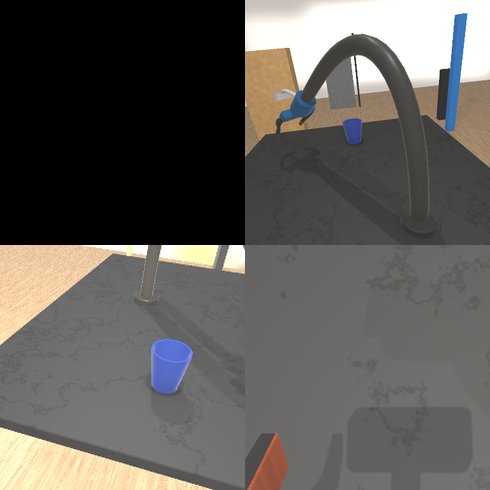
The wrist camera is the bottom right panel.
Question: Estimate the camera's range to the surface at (x=389, y=314). I need it in cm.
Answer: It's about 24.5cm away.

Question: Camera-to-surface at (x=273, y=415) range, in cm?
Answer: Estimated at 25.1cm.

Question: From where this photo was taken, how far away is the surface at (x=396, y=426), in cm?
Answer: Roughly 23.0cm.

Question: distance camera the surface at (x=406, y=404)
I need it in cm.
Answer: Estimated at 23.1cm.

Question: How far do you reckon the surface at (x=406, y=404) is from the surface at (x=396, y=426), in cm?
Answer: That's roughly 1.4cm.

